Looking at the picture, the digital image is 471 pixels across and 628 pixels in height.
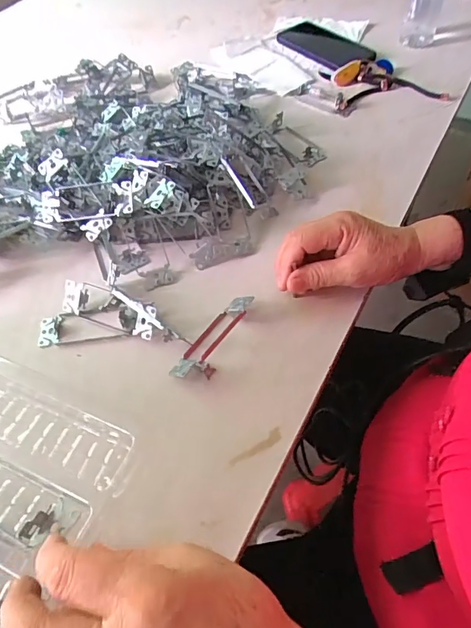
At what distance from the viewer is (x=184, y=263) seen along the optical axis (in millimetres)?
484

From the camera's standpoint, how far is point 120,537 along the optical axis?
33.5cm

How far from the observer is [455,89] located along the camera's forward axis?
24.97 inches

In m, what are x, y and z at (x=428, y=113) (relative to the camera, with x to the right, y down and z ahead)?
(0.261, -0.270, 0.600)

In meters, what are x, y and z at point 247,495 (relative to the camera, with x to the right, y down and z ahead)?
(0.010, 0.144, 0.352)

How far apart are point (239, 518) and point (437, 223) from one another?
321mm

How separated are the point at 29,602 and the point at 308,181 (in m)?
0.481

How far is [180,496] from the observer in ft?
1.167

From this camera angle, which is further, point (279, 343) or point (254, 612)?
point (279, 343)

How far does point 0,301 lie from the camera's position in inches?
18.93

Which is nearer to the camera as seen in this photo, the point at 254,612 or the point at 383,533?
the point at 254,612

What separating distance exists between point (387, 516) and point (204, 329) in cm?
23.7

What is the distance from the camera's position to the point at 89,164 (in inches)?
20.60

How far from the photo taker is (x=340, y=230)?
408 millimetres

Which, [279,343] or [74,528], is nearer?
[74,528]

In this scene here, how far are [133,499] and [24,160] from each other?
43.3 cm

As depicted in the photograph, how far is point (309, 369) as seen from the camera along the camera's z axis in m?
0.412

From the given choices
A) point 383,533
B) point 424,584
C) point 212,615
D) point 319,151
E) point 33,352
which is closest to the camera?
point 212,615

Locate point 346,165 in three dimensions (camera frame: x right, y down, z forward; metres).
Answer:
(0.141, -0.188, 0.564)

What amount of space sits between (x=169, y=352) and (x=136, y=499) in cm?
13.1

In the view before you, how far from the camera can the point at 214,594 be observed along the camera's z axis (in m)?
0.221

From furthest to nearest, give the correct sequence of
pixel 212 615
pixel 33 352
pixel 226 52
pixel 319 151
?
pixel 226 52, pixel 319 151, pixel 33 352, pixel 212 615

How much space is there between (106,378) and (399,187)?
0.401 m
